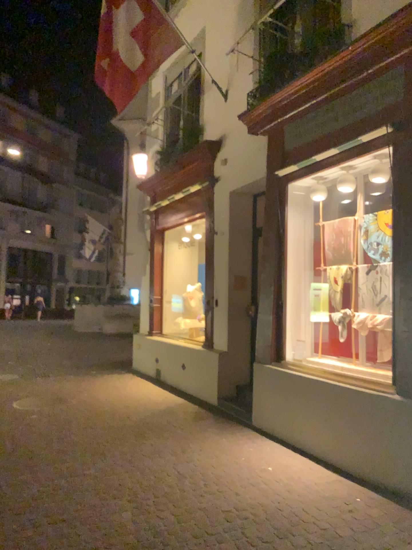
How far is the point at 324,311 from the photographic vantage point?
4852 millimetres

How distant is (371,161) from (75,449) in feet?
12.6

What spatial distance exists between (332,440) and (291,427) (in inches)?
22.7

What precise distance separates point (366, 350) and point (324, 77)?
102 inches

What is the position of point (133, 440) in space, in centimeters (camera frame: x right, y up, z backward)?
(-71, -170, -457)

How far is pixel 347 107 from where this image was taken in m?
4.27

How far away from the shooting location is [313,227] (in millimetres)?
4969

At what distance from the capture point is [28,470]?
391 cm

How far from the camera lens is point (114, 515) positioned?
313 centimetres

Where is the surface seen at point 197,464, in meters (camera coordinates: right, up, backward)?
(-0.07, -1.68, -3.97)

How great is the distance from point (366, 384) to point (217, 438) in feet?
5.31

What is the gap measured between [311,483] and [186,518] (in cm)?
108

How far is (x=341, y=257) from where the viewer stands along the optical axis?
462cm

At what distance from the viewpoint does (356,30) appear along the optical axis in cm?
433

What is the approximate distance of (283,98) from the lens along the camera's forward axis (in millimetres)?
4973

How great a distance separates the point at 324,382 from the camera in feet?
13.5

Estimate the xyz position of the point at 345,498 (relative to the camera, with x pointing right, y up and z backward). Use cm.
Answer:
(102, -166, -334)

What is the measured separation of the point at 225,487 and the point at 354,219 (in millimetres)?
2662
